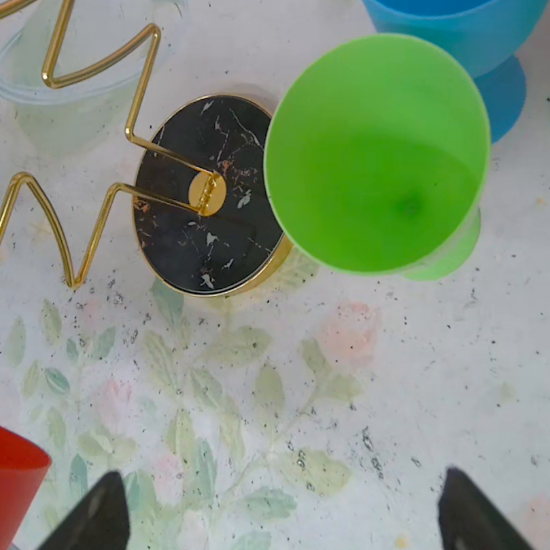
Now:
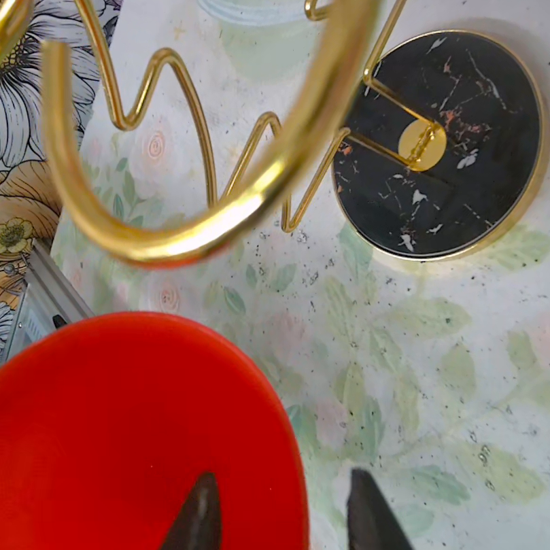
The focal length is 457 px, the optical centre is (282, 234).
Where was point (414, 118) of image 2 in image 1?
[197, 171]
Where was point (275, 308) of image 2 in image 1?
[100, 377]
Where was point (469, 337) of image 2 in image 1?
[273, 355]
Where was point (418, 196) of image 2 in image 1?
[210, 237]
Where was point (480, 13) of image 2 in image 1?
[240, 80]
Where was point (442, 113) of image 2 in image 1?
[219, 163]
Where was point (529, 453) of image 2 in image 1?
[335, 445]
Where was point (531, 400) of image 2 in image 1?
[328, 397]
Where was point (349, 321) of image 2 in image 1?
[171, 370]
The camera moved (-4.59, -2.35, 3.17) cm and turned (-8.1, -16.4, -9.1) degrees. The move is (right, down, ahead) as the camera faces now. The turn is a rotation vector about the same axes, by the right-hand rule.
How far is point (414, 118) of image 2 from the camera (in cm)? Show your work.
Same point in image 1: (197, 171)
Lens distortion: small, but non-square pixels can throw off triangulation
Depth ≈ 33.2 cm
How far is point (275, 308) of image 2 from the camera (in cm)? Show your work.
Same point in image 1: (100, 377)
Lens distortion: small, but non-square pixels can throw off triangulation
Depth ≈ 42.7 cm
